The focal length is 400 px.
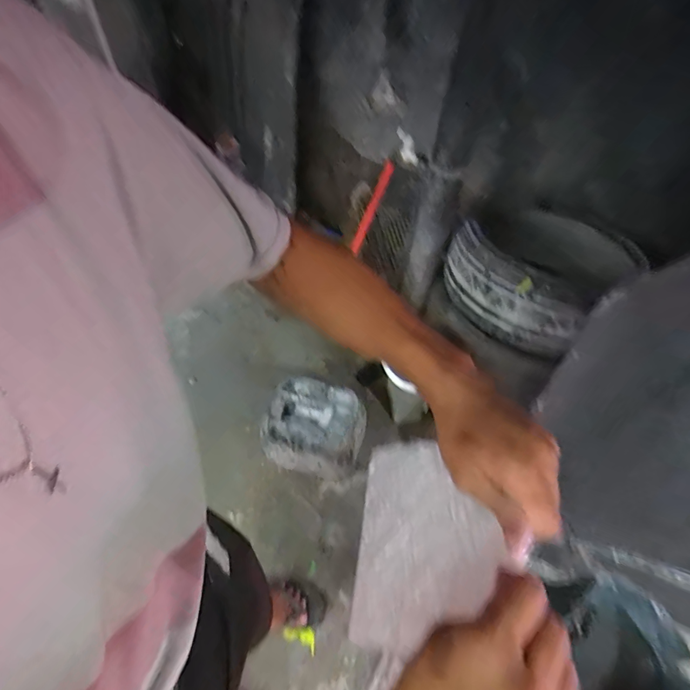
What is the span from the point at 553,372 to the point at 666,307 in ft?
1.248

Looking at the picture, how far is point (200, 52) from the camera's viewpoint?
1.737 meters

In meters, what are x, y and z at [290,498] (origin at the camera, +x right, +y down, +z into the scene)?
(-0.172, 0.488, 1.281)

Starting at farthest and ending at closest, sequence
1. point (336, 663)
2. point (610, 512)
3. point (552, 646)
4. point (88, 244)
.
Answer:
point (610, 512)
point (336, 663)
point (88, 244)
point (552, 646)

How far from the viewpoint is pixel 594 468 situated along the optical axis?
1.224 metres

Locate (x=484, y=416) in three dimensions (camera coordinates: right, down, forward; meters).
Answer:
(0.100, 0.051, 0.290)

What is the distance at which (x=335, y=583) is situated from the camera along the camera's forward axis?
1.162 m

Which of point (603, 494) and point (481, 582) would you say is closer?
point (481, 582)

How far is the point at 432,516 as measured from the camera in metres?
0.323

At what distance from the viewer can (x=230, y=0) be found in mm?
1537

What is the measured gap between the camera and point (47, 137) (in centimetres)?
19.7

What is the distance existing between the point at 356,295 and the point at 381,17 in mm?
1544

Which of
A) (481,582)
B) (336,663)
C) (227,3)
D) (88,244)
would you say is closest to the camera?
(88,244)

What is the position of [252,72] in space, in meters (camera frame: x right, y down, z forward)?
(-0.384, -1.132, 1.674)

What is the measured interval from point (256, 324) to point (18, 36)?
1.492 meters

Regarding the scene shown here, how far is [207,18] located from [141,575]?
2.029 meters

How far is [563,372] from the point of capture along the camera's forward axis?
47.10 inches

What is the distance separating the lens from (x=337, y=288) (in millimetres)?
347

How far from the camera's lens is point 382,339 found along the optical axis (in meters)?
0.340

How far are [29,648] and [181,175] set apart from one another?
12.23 inches

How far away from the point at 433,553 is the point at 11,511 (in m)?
0.271
